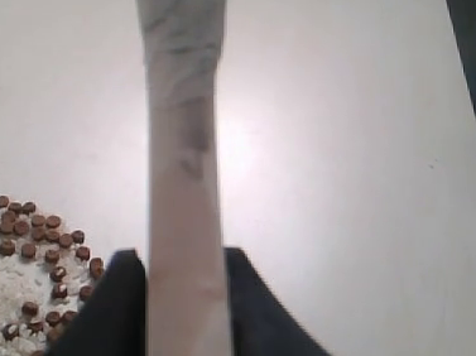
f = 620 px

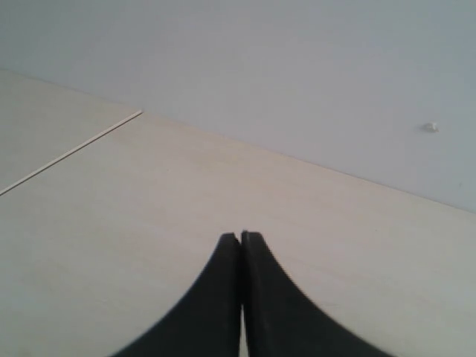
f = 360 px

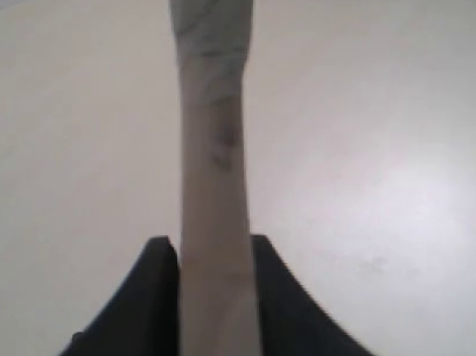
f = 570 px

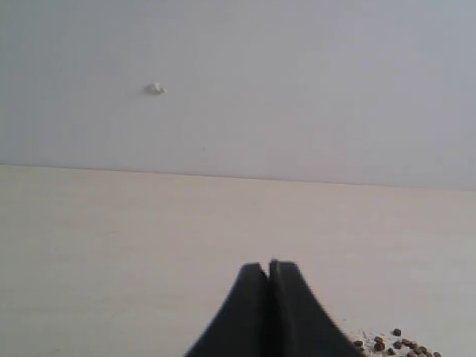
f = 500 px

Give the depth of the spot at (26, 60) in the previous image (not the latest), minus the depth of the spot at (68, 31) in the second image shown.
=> -0.178 metres
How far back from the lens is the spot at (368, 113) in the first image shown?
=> 0.534 metres
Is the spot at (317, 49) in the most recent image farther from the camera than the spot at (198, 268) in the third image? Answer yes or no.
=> yes
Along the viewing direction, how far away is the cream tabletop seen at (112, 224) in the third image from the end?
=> 0.431 metres
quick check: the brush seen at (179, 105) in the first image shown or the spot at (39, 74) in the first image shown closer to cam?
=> the brush seen at (179, 105) in the first image shown
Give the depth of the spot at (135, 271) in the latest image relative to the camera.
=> 0.514 metres
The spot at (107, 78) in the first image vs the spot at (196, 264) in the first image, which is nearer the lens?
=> the spot at (196, 264) in the first image
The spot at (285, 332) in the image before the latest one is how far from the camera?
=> 0.082 metres
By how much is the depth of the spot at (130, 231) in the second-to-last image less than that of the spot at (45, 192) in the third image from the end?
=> 0.113 metres
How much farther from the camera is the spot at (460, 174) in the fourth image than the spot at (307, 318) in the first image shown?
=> 0.543 metres
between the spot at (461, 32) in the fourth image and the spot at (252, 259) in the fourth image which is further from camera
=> the spot at (461, 32) in the fourth image
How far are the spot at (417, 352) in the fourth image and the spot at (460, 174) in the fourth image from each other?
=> 0.495 metres
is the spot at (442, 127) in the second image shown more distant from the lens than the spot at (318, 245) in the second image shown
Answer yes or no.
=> yes
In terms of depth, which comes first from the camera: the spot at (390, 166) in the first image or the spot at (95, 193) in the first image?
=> the spot at (95, 193) in the first image
